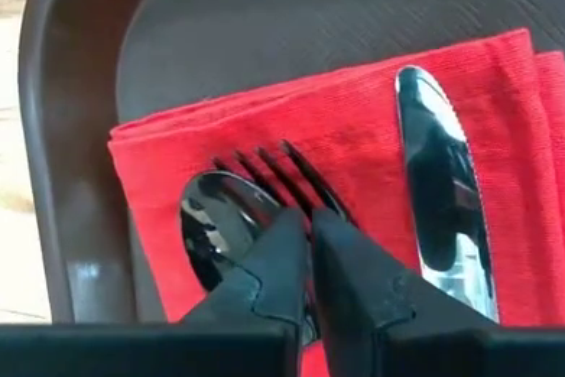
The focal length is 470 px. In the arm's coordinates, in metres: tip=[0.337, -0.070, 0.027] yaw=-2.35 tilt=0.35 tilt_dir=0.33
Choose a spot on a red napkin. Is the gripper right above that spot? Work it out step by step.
Red napkin: pixel (328, 111)
Spot straight below the gripper: (332, 203)
Offset right in the image ≈ 0.002 m
Offset up in the image ≈ 0.028 m
Image right, in the arm's axes = (cos(yaw), sin(yaw)) = (cos(-2.35), sin(-2.35)) = (-0.703, -0.711)
Image up, in the arm's axes = (-sin(yaw), cos(yaw)) = (0.711, -0.703)
Move = offset right · image right + offset up · image up = 0.002 · (-0.703, -0.711) + 0.028 · (0.711, -0.703) = (0.019, -0.021) m
New position = tip + move = (0.337, -0.070) + (0.019, -0.021) = (0.356, -0.091) m
Distance to move = √(0.019² + (-0.021)²) = 0.028 m
Lined up (within 0.02 m)? 0.028 ≥ 0.02, so no
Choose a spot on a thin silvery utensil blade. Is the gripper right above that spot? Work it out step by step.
Thin silvery utensil blade: pixel (454, 249)
Spot straight below the gripper: (332, 203)
Offset right in the image ≈ 0.032 m
Offset up in the image ≈ -0.002 m
Image right, in the arm's axes = (cos(yaw), sin(yaw)) = (cos(-2.35), sin(-2.35)) = (-0.703, -0.711)
Image up, in the arm's axes = (-sin(yaw), cos(yaw)) = (0.711, -0.703)
Move = offset right · image right + offset up · image up = 0.032 · (-0.703, -0.711) + (-0.002) · (0.711, -0.703) = (-0.024, -0.021) m
New position = tip + move = (0.337, -0.070) + (-0.024, -0.021) = (0.313, -0.091) m
Distance to move = √((-0.024)² + (-0.021)²) = 0.032 m
Lined up (within 0.02 m)? 0.032 ≥ 0.02, so no
